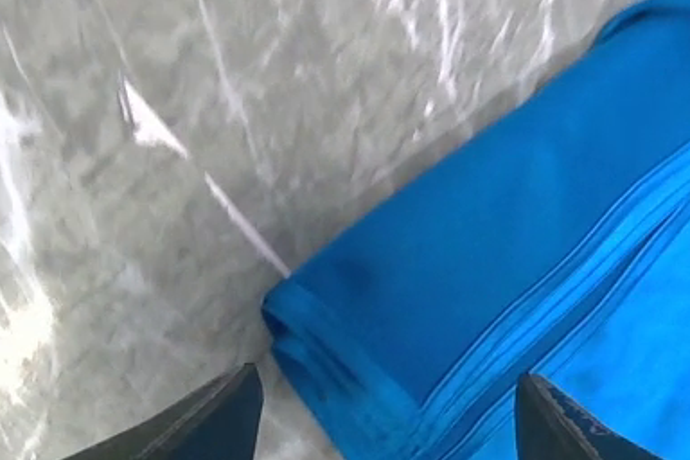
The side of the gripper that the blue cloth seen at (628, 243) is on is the right.
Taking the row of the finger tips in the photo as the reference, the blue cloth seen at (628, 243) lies above it.
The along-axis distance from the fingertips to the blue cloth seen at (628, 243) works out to 5 inches.
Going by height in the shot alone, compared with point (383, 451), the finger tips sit higher.
